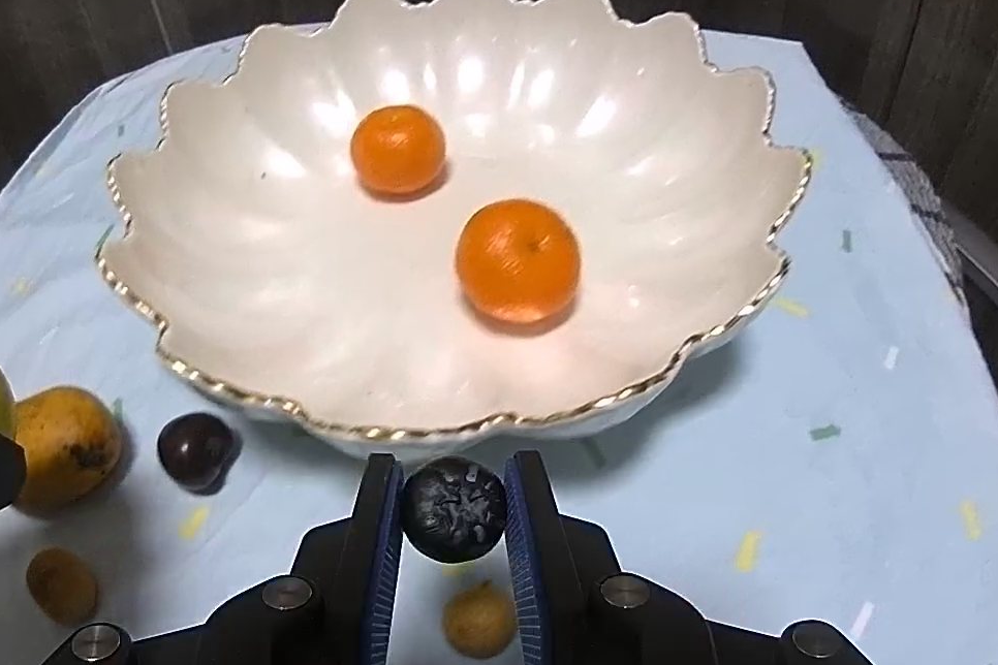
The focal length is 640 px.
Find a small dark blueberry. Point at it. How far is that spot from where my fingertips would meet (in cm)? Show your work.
Where the fingertips would meet: pixel (457, 478), depth ~ 12.9 cm
Small dark blueberry: pixel (450, 499), depth ~ 11.3 cm
Forward = object depth - fingertip depth = 11.3 - 12.9 = -1.6 cm
Right of the fingertips ~ -0.1 cm
Down from the fingertips ~ -0.1 cm
Distance = sqrt(forward**2 + right**2 + down**2) = sqrt((-1.6)**2 + (-0.1)**2 + (-0.1)**2) = 1.6 cm
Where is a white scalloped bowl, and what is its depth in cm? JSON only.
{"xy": [307, 298], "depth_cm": 26.4}
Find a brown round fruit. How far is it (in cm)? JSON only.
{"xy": [479, 621], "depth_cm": 16.3}
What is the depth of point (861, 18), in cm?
35.0
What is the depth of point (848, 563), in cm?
17.0
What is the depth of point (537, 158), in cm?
31.5
